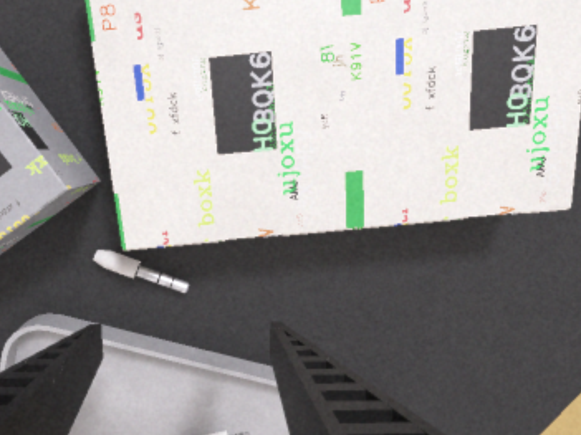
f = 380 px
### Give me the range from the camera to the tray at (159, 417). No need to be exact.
0.21 m

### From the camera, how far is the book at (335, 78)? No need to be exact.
0.17 m

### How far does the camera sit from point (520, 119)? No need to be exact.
0.19 m

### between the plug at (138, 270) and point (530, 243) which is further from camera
point (530, 243)

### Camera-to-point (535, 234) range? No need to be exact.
0.24 m

